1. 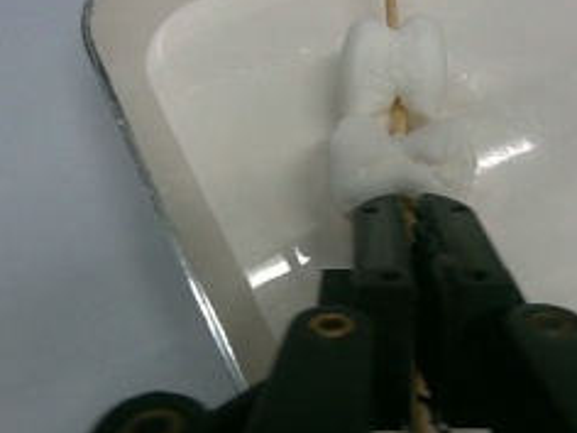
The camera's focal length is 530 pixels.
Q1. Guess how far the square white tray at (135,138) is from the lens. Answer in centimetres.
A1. Approx. 12.1 centimetres.

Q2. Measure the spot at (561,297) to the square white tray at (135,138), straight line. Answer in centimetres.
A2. Approx. 9.8 centimetres.

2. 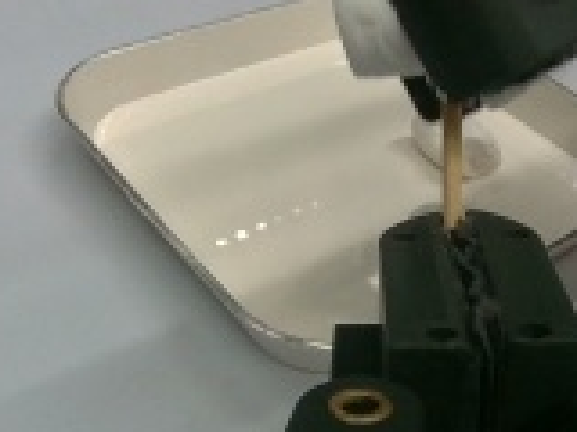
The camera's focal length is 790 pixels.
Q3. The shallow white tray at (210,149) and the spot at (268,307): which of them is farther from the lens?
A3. The shallow white tray at (210,149).

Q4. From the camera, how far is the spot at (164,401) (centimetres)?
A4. Approx. 19.1 centimetres.

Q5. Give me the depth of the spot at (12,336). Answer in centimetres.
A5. Approx. 20.6 centimetres.

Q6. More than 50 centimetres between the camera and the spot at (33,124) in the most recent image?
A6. Nope.

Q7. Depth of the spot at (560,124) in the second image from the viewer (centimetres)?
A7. Approx. 26.8 centimetres.

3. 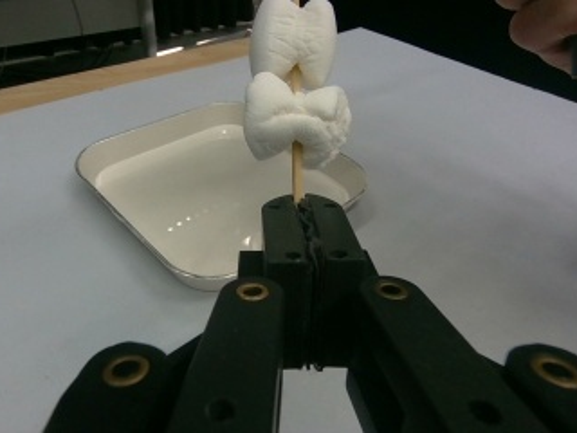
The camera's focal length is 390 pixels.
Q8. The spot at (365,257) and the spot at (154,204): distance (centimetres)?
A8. Approx. 19.3 centimetres.

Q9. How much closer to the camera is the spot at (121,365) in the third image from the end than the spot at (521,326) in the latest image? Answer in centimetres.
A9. 9.9 centimetres.

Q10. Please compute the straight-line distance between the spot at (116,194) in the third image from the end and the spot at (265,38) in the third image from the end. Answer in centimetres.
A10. Approx. 5.6 centimetres.

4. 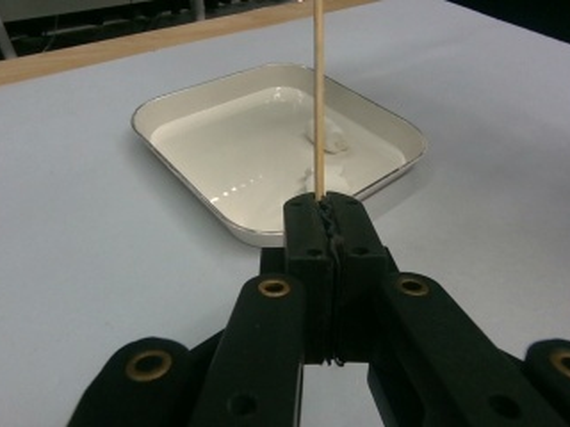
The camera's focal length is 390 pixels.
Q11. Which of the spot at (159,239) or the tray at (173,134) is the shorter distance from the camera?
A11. The spot at (159,239).

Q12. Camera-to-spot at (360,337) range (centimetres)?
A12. Approx. 8.0 centimetres.

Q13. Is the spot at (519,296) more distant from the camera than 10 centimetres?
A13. Yep.

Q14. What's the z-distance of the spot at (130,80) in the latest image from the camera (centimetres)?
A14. Approx. 31.7 centimetres.

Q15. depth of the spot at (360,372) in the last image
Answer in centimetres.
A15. Approx. 15.9 centimetres.

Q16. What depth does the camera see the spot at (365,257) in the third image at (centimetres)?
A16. Approx. 8.0 centimetres.

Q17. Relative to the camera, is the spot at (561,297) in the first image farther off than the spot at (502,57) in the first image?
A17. Nope.

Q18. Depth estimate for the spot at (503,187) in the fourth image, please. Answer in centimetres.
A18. Approx. 24.9 centimetres.

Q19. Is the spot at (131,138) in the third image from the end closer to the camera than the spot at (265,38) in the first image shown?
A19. Nope.

